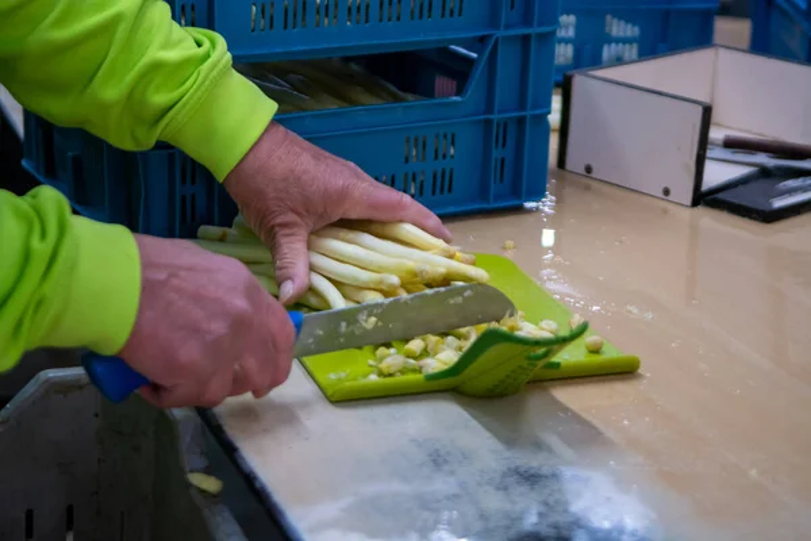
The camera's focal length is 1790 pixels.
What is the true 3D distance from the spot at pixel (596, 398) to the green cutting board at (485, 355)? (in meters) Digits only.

0.12

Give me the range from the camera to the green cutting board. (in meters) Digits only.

1.35

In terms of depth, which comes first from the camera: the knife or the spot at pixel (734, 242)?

knife

